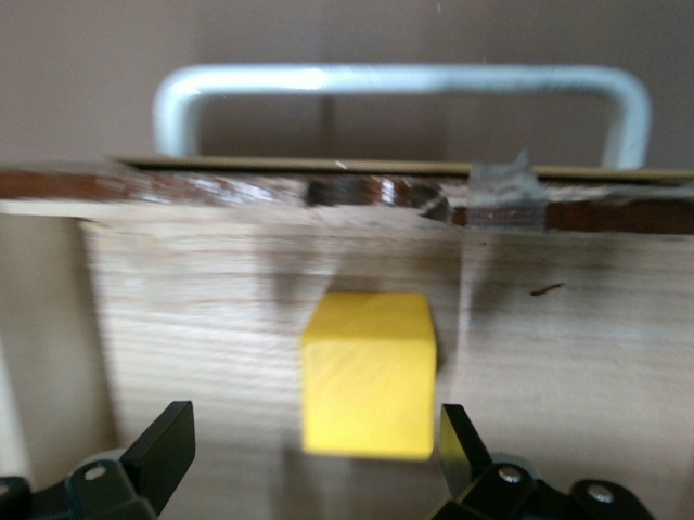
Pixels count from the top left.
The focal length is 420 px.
Shift needed to aim at the white bar handle, excluding any forward motion?
The offset is 47mm left and 123mm up.
how much to move the arm left or right and up or down so it lines up with the yellow block
17mm right and 32mm up, then it's aligned.
